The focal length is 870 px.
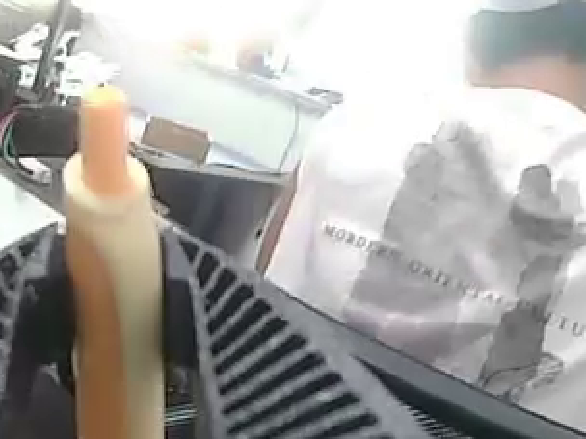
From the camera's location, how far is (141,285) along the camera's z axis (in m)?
0.127

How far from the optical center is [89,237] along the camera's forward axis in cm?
12.1

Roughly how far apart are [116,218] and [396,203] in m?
0.642

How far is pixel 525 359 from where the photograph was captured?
678mm

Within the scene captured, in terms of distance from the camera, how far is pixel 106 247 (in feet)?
0.399

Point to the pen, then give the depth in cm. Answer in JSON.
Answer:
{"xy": [114, 337], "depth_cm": 13.0}

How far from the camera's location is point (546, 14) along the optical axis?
835 millimetres

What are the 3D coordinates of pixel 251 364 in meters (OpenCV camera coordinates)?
(-0.005, 0.017, 0.104)

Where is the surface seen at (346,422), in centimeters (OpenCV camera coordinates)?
(0.6, 2.2, 9.6)

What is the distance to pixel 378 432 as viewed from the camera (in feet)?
0.310

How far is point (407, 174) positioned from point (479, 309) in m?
0.129

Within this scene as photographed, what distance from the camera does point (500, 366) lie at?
2.244ft

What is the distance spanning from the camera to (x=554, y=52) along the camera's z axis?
2.753ft
